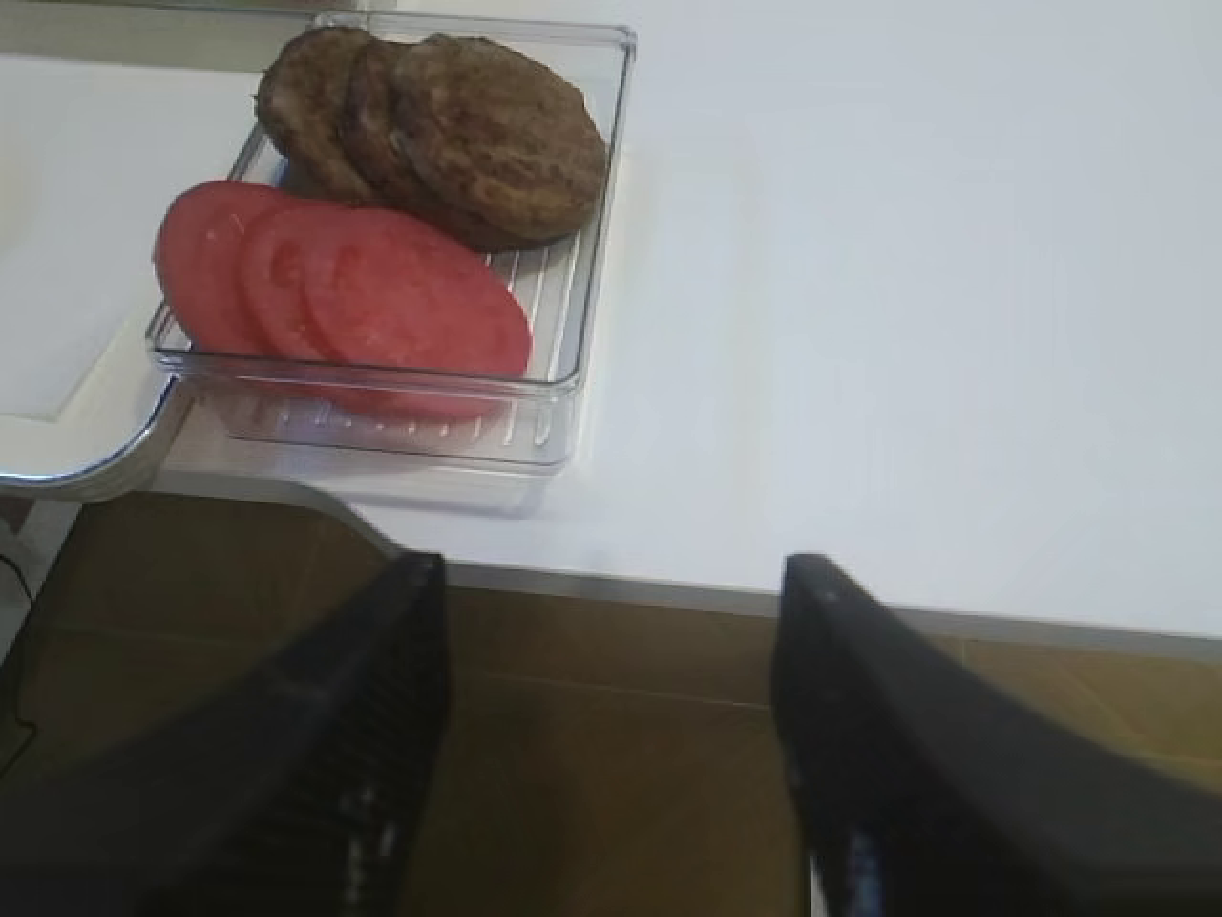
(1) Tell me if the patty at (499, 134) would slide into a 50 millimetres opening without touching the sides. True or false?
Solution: False.
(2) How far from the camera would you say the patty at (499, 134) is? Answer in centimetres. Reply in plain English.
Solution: From the lens, the patty at (499, 134) is about 35.8 centimetres away.
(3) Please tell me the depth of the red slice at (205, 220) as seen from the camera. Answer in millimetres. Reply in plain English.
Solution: The red slice at (205, 220) appears at a camera distance of 297 millimetres.
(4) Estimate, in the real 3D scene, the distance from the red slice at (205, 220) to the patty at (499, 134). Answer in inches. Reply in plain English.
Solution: The 3D distance between the red slice at (205, 220) and the patty at (499, 134) comes to 4.5 inches.
